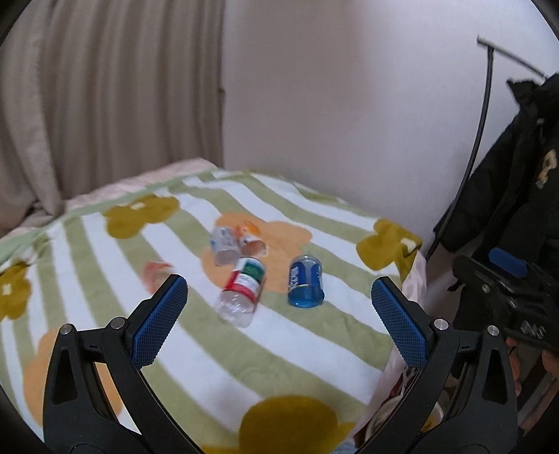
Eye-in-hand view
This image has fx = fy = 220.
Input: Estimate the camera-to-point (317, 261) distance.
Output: Close to 46.2 centimeters.
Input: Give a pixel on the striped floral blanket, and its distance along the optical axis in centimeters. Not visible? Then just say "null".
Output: (195, 349), 33.3 centimeters
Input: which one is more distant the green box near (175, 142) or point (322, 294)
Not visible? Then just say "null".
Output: null
